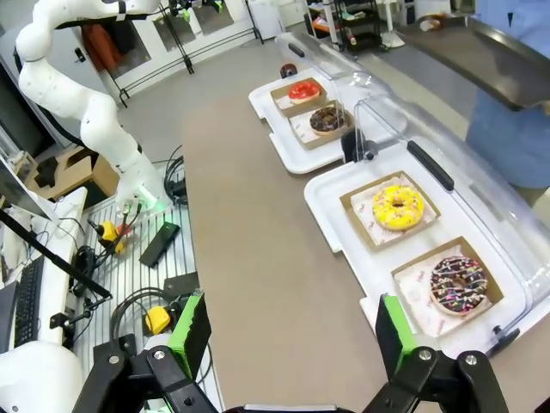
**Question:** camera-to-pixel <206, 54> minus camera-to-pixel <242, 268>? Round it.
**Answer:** 127 inches

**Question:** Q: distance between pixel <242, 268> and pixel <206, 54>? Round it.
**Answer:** 159 inches

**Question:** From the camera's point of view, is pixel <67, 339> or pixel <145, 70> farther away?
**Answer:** pixel <145, 70>

